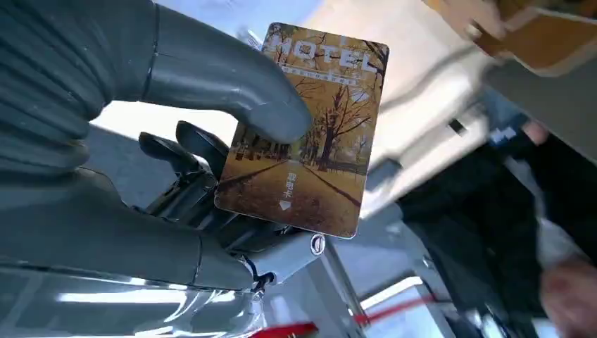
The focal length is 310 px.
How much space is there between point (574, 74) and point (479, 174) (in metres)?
0.520

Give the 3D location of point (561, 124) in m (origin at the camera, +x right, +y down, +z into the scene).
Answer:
(0.253, -0.045, 0.291)

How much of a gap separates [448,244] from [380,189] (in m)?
0.349

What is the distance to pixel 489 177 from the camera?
77.0 centimetres

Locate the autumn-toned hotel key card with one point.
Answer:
[310, 136]

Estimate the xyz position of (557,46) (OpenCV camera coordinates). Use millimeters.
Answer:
(146, -70, 170)

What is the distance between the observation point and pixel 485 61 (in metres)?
0.403

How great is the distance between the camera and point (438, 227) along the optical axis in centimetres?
81.5

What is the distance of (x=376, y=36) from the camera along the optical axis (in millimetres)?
312

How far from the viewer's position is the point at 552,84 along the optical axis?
0.316 m

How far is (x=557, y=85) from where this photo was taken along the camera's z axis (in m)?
0.313

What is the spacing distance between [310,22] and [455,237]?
2.372 ft

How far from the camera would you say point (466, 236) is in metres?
0.784

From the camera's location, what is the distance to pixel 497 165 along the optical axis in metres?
0.761
